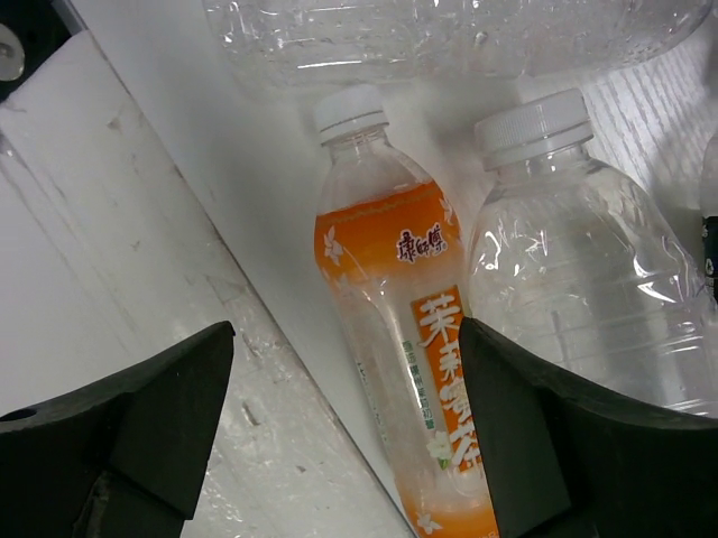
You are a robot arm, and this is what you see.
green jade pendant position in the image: Not in view.
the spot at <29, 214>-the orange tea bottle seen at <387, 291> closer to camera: The orange tea bottle seen at <387, 291>.
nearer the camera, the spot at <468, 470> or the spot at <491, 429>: The spot at <491, 429>.
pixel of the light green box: Not in this picture.
